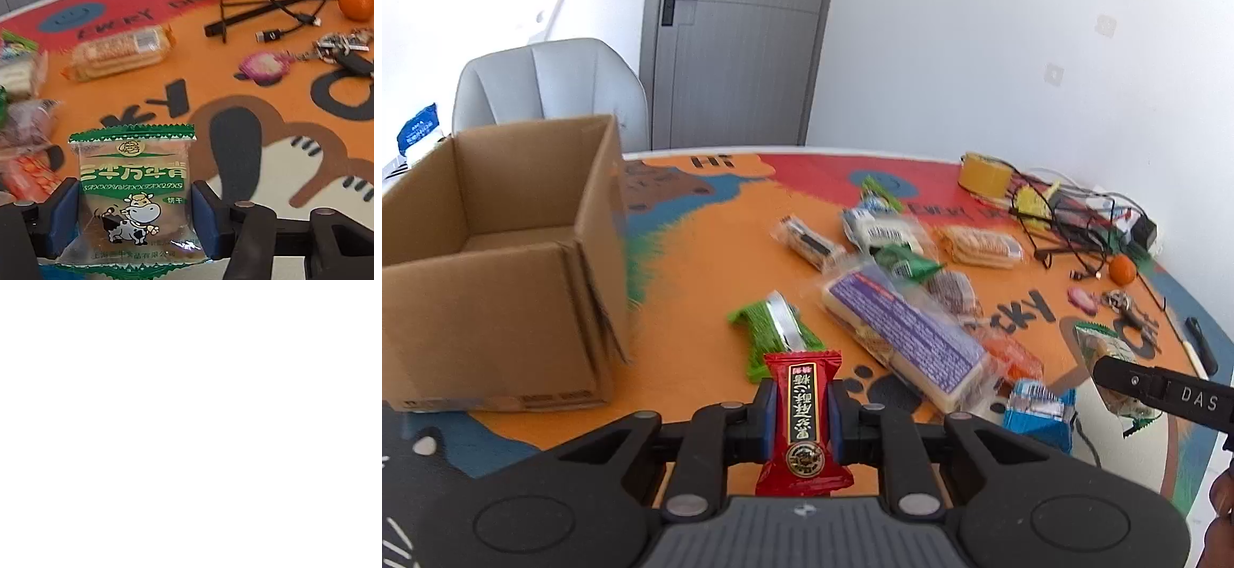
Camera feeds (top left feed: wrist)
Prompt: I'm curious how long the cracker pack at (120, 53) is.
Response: 3.8 in

